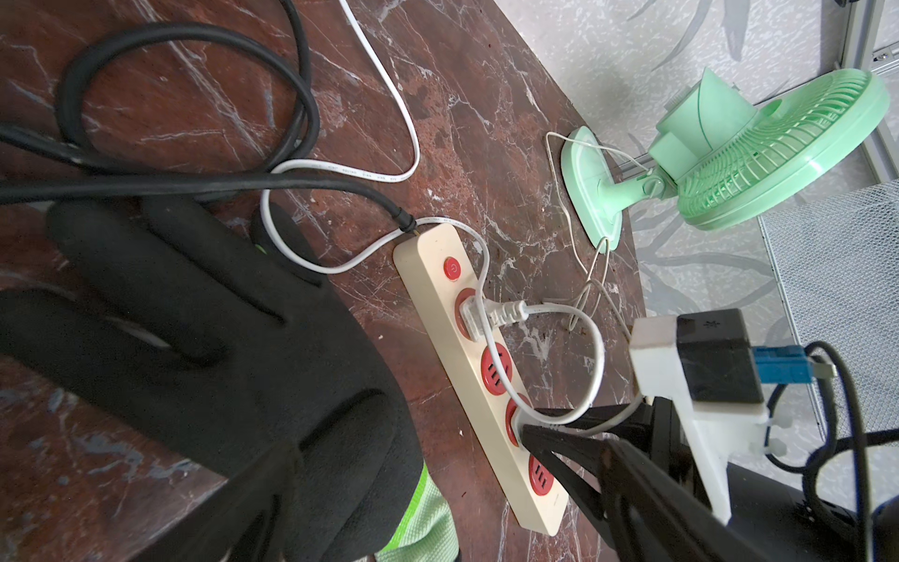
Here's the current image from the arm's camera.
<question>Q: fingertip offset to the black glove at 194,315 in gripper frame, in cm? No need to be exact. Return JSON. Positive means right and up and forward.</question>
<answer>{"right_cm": -10, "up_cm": 2, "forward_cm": 5}</answer>
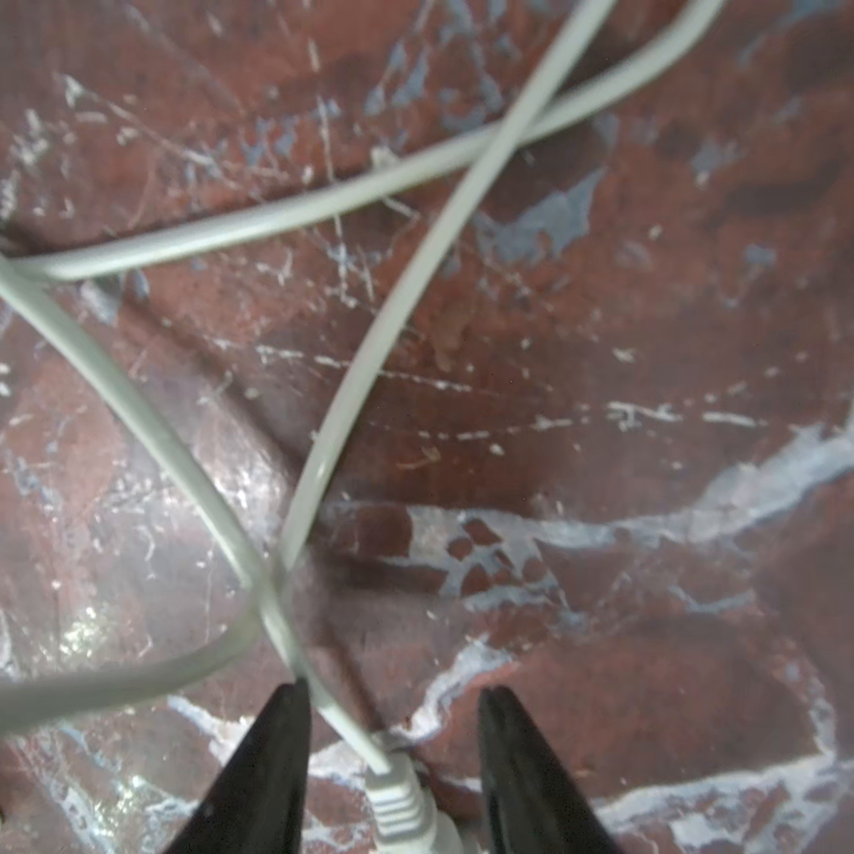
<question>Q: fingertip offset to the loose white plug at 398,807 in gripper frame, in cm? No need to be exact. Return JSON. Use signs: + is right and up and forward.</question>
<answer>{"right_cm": 0, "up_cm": -4, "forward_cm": 1}</answer>
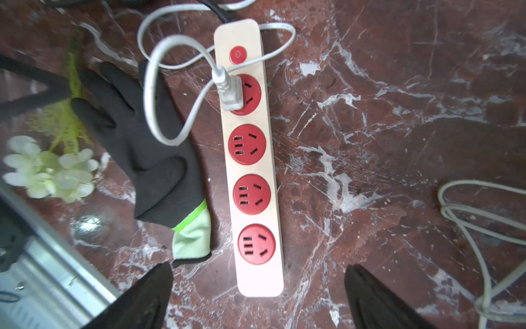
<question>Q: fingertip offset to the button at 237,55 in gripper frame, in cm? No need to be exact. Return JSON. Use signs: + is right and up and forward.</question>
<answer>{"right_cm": -2, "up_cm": 10, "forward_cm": 14}</answer>
